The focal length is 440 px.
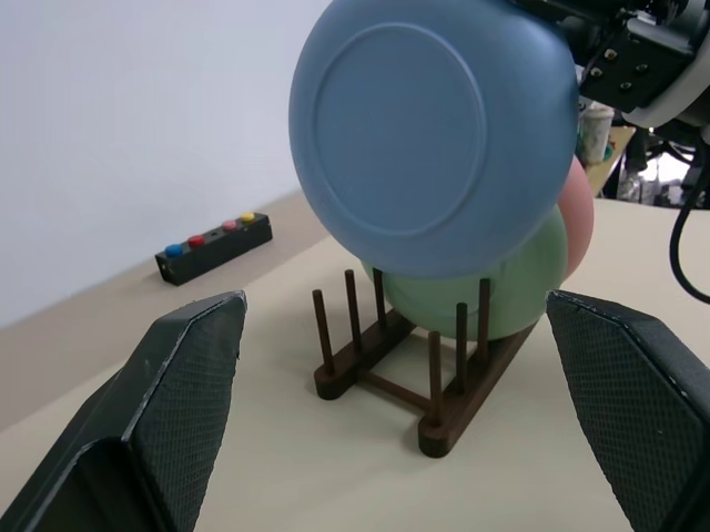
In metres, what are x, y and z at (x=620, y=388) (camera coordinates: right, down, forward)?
(0.045, 0.021, 0.074)

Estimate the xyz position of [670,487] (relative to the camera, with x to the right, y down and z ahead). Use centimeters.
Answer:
(4.6, 3.2, 6.3)

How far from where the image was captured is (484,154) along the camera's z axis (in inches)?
7.87

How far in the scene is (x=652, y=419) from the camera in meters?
0.066

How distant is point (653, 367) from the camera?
66mm

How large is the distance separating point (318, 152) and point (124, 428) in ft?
0.670

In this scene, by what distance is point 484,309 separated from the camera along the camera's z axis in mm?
314

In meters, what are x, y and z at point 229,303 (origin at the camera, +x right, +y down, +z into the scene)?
(-0.027, 0.008, 0.093)

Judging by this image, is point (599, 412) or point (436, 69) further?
point (436, 69)

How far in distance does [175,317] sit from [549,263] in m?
0.281

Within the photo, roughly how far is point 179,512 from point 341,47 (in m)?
0.204

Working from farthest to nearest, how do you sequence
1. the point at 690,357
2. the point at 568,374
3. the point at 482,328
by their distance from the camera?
the point at 482,328 → the point at 568,374 → the point at 690,357

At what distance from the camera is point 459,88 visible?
0.194 m

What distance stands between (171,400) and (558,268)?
0.296 metres

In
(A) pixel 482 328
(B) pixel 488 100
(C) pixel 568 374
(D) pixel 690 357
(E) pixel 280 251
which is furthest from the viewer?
(E) pixel 280 251

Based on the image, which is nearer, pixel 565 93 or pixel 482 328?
pixel 565 93

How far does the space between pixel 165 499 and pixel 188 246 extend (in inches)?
21.60

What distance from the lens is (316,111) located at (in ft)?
0.755

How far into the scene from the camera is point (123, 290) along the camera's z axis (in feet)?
1.811

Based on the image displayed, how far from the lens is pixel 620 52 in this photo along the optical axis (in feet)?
0.612

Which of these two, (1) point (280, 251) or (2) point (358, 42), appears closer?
(2) point (358, 42)

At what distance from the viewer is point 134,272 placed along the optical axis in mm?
599

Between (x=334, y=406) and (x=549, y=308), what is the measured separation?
0.266 meters
